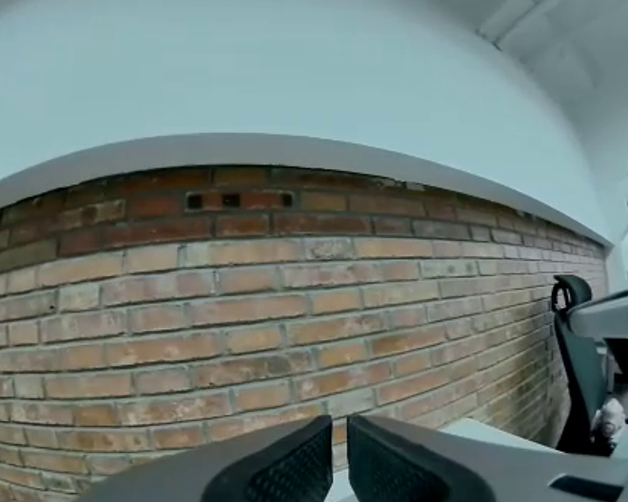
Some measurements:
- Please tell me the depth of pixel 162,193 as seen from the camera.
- Looks like 17.6 inches.
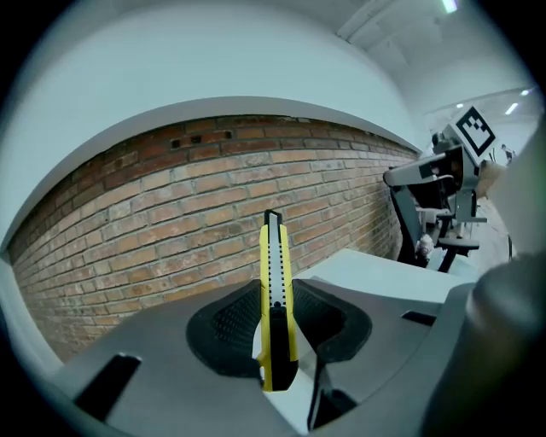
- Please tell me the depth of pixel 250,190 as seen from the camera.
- Looks like 17.6 inches.
